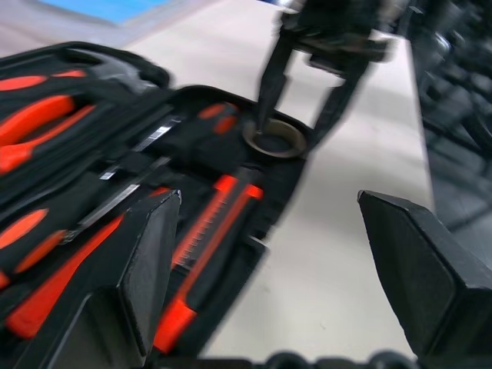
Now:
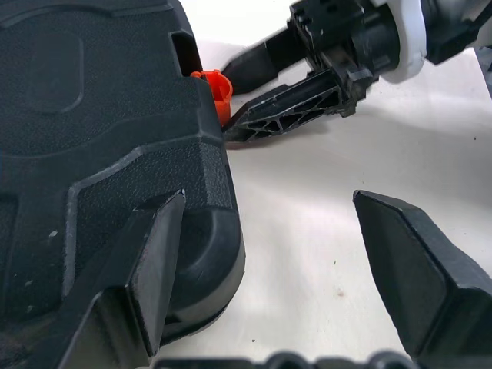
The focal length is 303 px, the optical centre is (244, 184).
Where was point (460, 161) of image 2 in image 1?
hidden
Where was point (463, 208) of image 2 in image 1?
hidden
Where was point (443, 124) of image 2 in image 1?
[379, 181]
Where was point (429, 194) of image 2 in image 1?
[356, 226]
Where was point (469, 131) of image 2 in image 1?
[398, 189]
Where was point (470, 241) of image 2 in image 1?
hidden
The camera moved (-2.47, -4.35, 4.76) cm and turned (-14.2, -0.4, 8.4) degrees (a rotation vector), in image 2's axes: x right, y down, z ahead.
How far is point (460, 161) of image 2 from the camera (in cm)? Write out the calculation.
In image 1: hidden, so can't triangulate
Estimated depth ≈ 19.3 cm
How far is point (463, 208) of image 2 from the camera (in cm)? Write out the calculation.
In image 1: hidden, so can't triangulate
Estimated depth ≈ 17.4 cm
